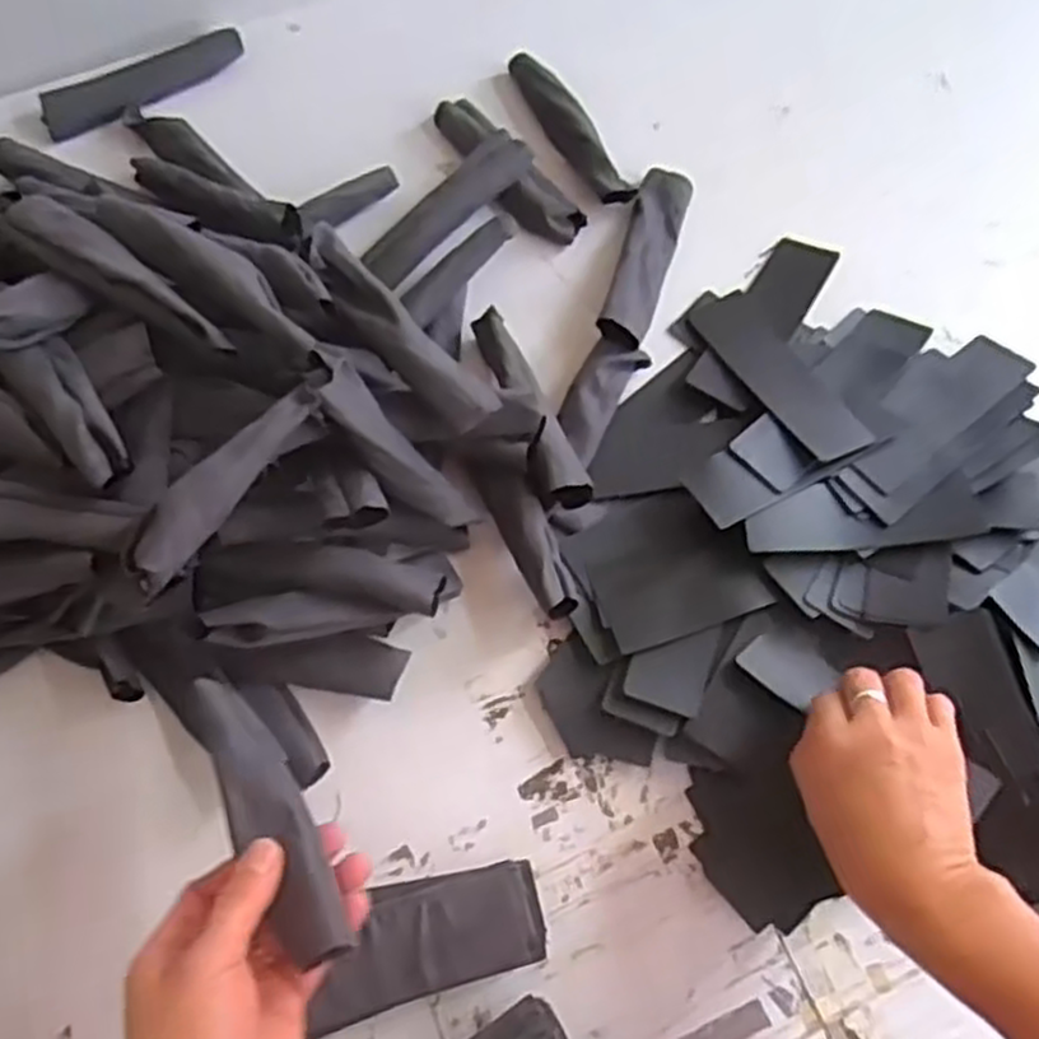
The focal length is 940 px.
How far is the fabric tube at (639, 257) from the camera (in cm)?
65.7
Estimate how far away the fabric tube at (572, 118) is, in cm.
69.2
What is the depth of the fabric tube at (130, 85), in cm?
69.1
